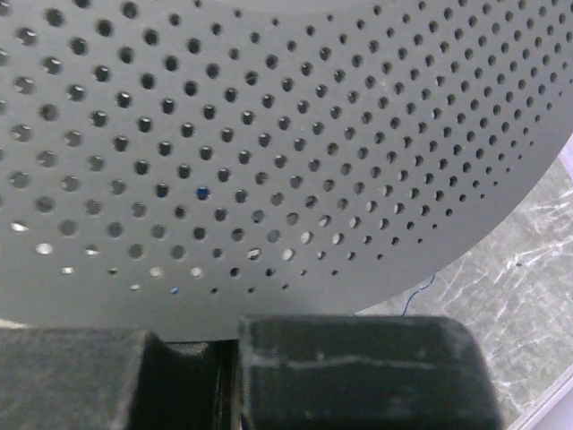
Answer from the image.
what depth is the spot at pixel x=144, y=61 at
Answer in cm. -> 5.9
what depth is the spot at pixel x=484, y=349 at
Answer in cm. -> 44.8
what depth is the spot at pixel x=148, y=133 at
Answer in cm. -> 6.2
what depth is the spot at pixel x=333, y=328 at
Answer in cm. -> 3.4
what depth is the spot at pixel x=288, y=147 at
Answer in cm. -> 7.2
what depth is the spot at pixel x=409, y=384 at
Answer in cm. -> 3.1
